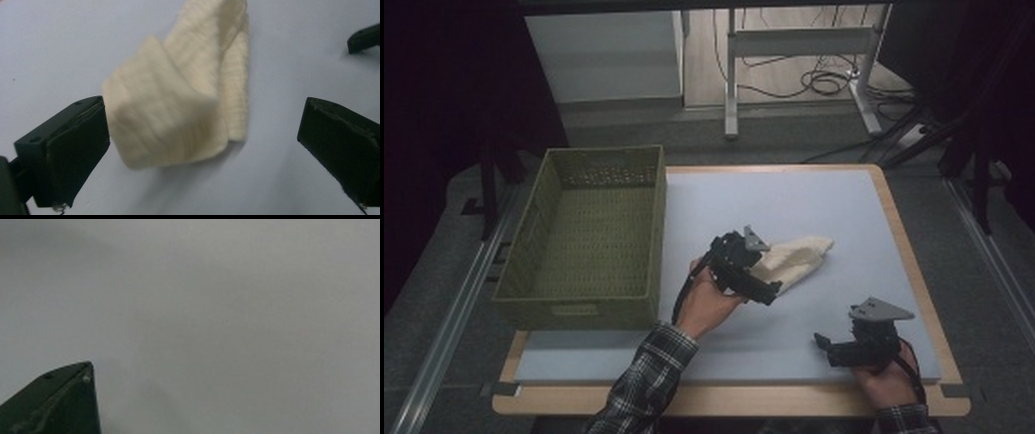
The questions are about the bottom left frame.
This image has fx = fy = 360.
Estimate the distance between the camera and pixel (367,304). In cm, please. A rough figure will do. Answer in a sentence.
It's about 12 cm away.

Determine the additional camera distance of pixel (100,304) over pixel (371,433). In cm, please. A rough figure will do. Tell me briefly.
Something like 4 cm.

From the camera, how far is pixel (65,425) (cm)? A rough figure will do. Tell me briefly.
7 cm, roughly.

